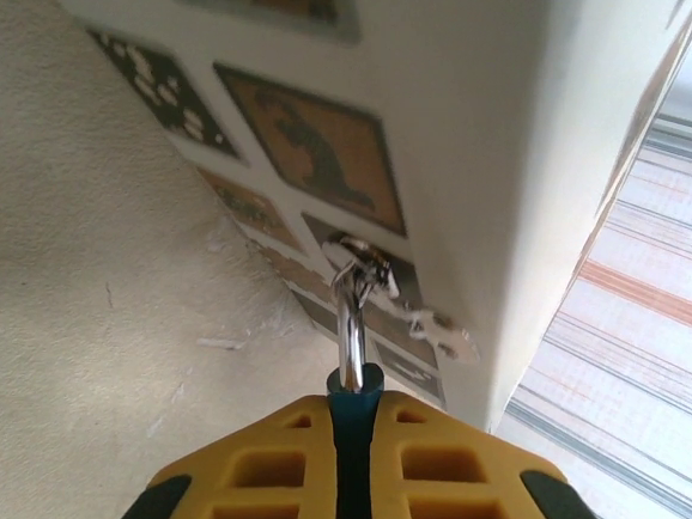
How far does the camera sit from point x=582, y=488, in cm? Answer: Roughly 60cm.
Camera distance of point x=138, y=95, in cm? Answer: Roughly 10cm.
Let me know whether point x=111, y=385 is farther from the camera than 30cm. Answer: No.
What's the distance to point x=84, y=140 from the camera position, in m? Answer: Roughly 0.09m.
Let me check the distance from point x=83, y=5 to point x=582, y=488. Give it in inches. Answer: Roughly 28in.
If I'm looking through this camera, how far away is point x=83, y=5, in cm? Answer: Roughly 7cm.
